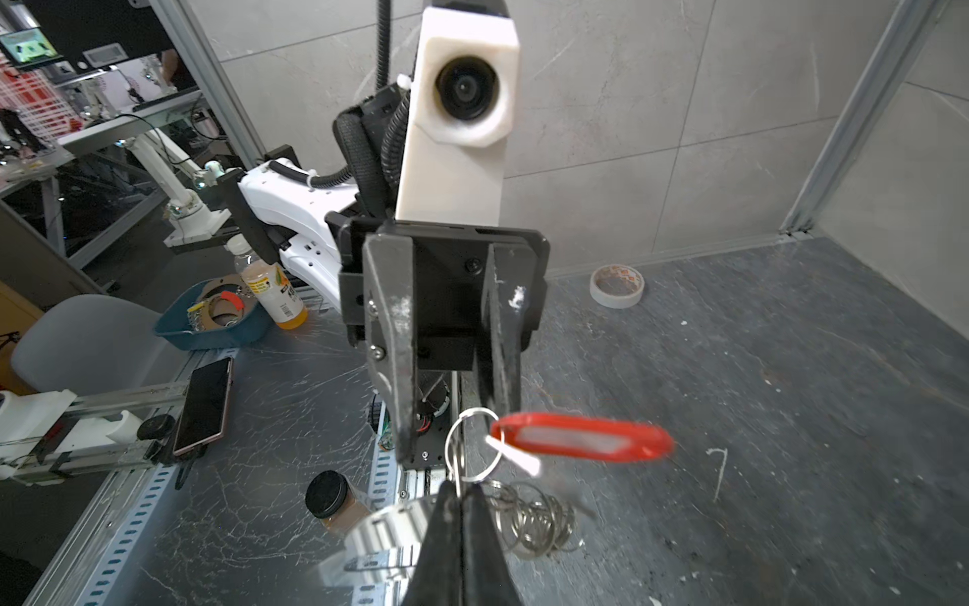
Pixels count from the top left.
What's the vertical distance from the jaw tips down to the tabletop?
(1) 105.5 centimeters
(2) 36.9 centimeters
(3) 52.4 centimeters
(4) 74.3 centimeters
(2)

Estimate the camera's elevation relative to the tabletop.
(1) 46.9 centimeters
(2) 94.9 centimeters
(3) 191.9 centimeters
(1)

